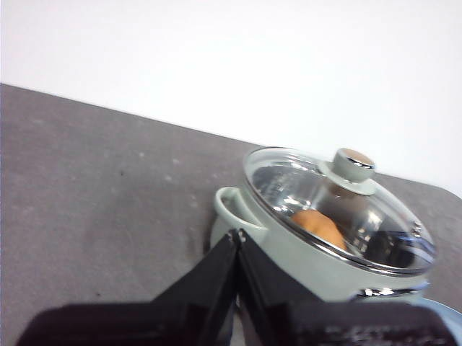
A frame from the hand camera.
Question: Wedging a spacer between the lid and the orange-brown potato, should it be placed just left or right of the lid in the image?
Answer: left

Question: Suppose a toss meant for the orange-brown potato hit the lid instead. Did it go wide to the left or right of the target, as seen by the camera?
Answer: right

